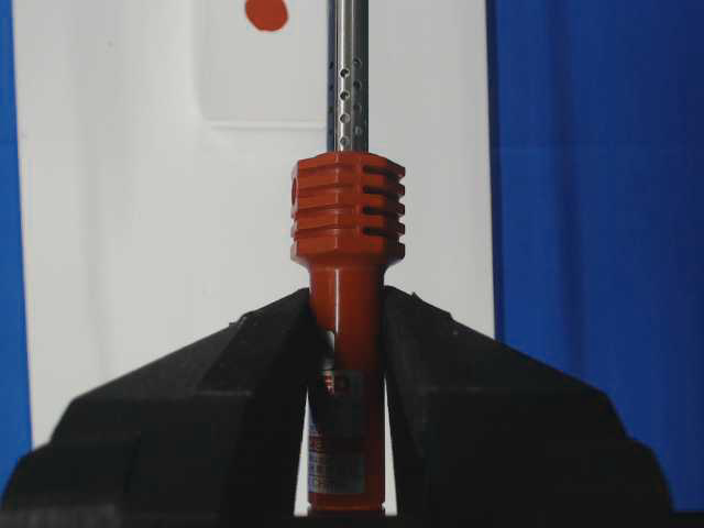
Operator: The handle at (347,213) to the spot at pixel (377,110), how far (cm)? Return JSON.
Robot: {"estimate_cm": 22.0}
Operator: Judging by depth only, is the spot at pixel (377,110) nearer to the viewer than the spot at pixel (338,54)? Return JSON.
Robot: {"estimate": false}
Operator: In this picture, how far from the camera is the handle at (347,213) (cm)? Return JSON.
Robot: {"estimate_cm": 14.4}
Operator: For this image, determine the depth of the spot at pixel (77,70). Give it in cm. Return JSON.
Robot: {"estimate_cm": 32.2}
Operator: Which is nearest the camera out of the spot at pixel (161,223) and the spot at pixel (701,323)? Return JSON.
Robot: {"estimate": "spot at pixel (161,223)"}
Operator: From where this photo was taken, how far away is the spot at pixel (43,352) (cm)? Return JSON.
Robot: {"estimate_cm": 32.0}
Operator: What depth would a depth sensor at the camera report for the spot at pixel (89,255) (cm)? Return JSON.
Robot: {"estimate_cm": 32.4}
